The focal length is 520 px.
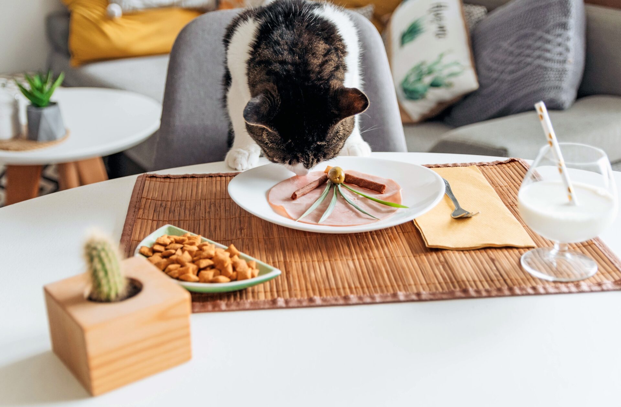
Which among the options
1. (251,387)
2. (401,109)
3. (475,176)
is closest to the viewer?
(251,387)

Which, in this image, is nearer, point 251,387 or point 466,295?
point 251,387

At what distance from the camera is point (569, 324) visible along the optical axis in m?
0.62

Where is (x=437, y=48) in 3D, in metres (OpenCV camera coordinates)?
(0.52, -0.63, 2.11)

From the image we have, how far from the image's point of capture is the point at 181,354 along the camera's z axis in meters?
0.56

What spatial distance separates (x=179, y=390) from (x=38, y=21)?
3.36 m

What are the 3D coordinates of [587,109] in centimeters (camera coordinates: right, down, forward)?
(97, -33, 181)

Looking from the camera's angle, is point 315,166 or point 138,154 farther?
point 138,154

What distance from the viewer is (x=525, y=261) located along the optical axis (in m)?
0.72

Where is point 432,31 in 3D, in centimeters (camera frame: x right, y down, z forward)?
(50, -70, 213)

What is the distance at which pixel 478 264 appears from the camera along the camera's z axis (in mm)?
727

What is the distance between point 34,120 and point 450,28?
5.22ft

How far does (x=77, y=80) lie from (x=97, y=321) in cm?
251

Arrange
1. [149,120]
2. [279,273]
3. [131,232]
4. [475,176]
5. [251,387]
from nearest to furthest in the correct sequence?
[251,387]
[279,273]
[131,232]
[475,176]
[149,120]

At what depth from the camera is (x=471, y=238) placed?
30.7 inches

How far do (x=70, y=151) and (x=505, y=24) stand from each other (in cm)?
161

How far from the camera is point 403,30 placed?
7.23 ft

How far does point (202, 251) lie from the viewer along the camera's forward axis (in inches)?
27.1

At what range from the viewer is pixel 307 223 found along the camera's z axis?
79 cm

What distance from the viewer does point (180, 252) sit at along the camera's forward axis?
2.28 feet

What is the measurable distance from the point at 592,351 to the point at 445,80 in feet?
5.47

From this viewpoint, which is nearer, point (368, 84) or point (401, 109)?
point (368, 84)

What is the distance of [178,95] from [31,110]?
0.57m
